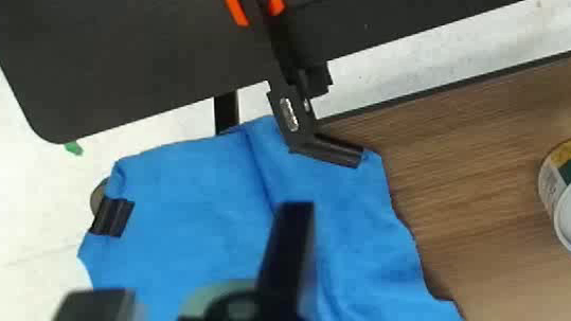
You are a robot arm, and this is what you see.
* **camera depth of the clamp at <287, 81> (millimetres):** 440
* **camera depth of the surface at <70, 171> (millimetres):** 1475
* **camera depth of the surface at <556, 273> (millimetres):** 559
